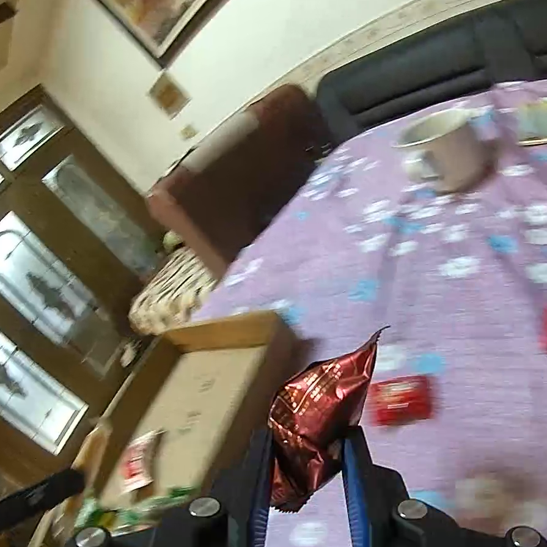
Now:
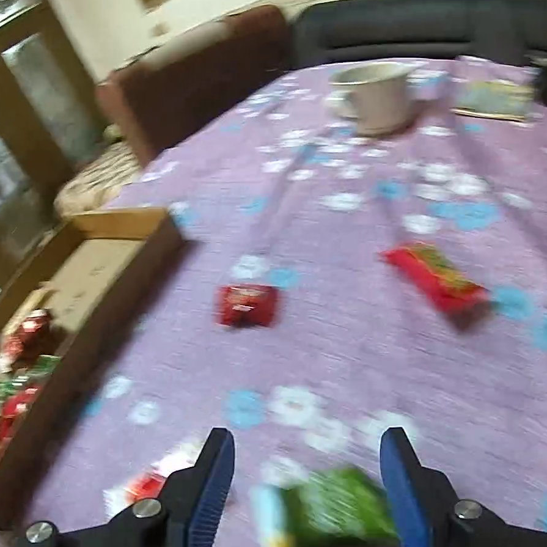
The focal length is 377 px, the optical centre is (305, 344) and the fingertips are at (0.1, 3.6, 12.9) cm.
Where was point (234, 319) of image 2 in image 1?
[391, 418]
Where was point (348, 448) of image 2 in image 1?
out of view
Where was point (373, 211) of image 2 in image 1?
[494, 271]
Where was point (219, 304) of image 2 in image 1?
[370, 404]
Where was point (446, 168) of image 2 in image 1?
[545, 208]
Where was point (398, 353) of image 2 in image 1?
out of view
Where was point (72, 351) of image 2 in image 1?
[211, 477]
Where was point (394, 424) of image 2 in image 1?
out of view
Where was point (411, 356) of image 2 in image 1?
out of view
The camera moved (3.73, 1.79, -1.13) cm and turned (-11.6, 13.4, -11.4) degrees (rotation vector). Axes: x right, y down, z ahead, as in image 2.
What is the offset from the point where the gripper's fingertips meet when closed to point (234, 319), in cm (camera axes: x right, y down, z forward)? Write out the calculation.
In image 1: (391, 418)
Lens distortion: small
Without the rotation = (391, 418) rotated by (11.6, -13.4, 11.4) degrees = (293, 346)
Parallax in x = 293 − 234 = 59 px
Pixels from centre = 293 − 305 = -12 px
Depth = (focal length × move right − pixels from centre × move ahead) / parallax = (377 × 3.73 − (-12) × (-1.13)) / 59 = (1406.21 − 13.56) / 59 = 1392.65 / 59 = 23.6 cm
Right of the camera = (x − centre x) × depth / focal length = (234 − 305) × 23.6 / 377 = -4.4 cm
Down from the camera = (y − centre y) × depth / focal length = (319 − 344) × 23.6 / 377 = -1.6 cm
Offset = (right, down, depth) − fingertips = (-4.4, -1.6, 23.6) − (0.1, 3.6, 12.9) = (-4.5, -5.2, 10.7) cm
Is that point where the fingertips would close? no
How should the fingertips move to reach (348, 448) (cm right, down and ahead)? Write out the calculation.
In image 1: out of view, so can't triangulate
Depth ≈ 16.6 cm
Right of the camera = (x − centre x) × depth / focal length = (348 − 305) × 16.6 / 377 = 1.9 cm
Down from the camera = (y − centre y) × depth / focal length = (448 − 344) × 16.6 / 377 = 4.6 cm
Offset = (right, down, depth) − fingertips = (1.9, 4.6, 16.6) − (0.1, 3.6, 12.9) = (1.8, 1.0, 3.7) cm
Is that point where the fingertips would close? no
